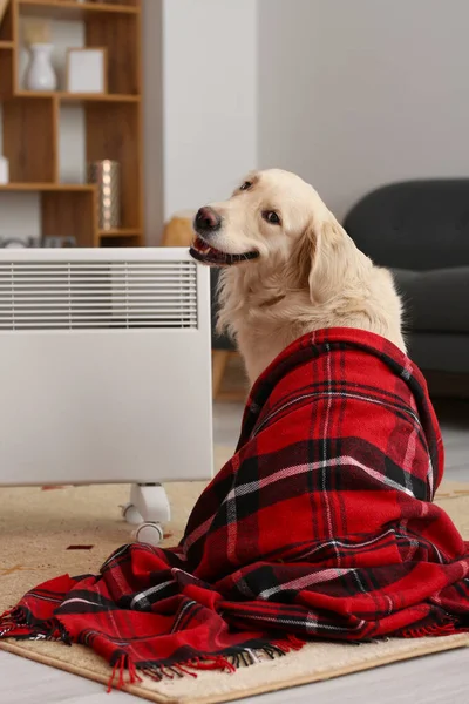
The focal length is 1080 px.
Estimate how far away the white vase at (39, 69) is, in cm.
514.1
